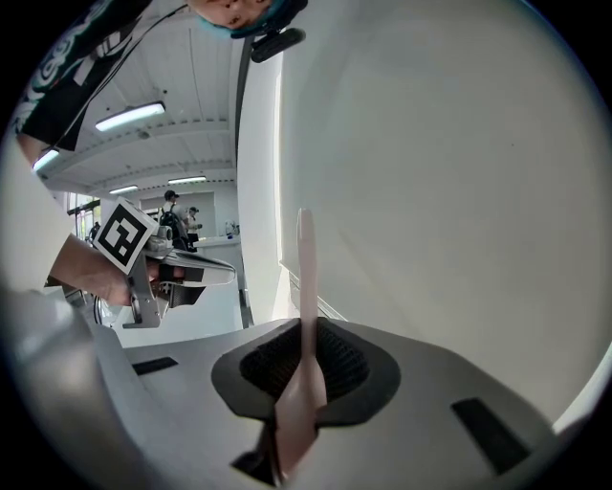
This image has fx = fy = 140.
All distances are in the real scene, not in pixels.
So how far is the spot at pixel <421, 165> from the spot at pixel <280, 277>?

66.6 cm

How far is the spot at pixel <333, 375> from me, looking through this camera?

7.7 cm

camera distance: the spot at pixel <390, 345> less than the spot at pixel <434, 195>? True or false?

true

how far is it the spot at pixel <395, 189> to the spot at pixel <390, 345>

16.4 cm

distance from camera to the spot at pixel <398, 186>?

14.8 cm

